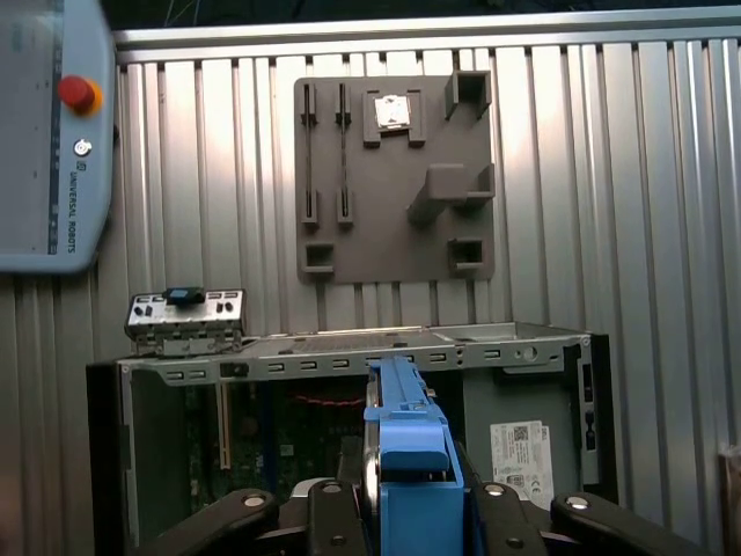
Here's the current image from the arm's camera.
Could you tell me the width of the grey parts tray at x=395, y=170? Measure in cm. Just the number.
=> 20.0
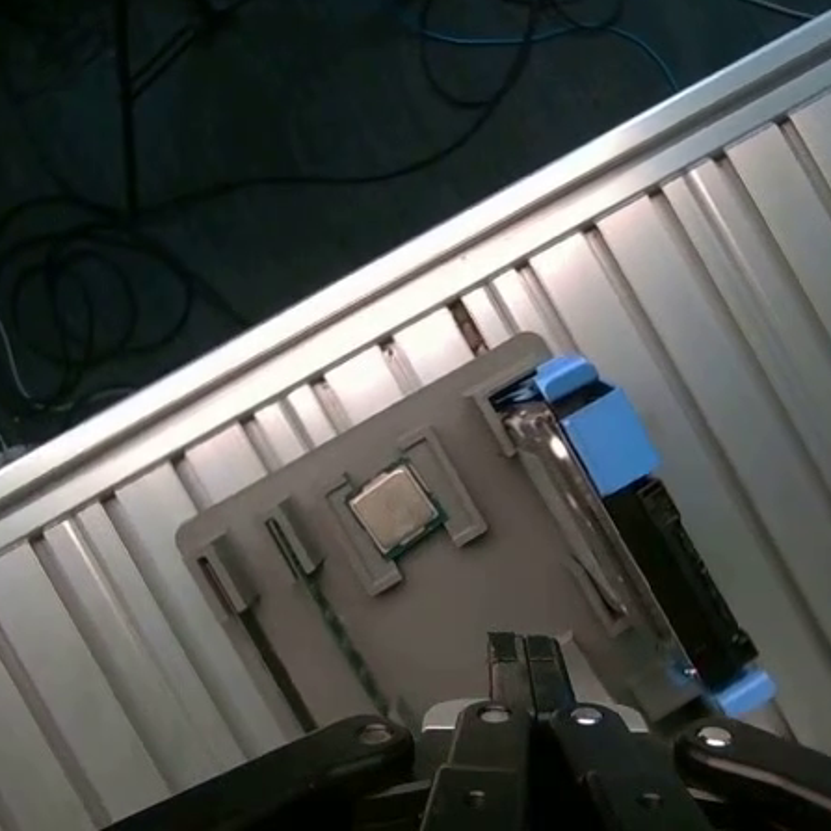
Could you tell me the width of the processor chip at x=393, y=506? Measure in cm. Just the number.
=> 3.4
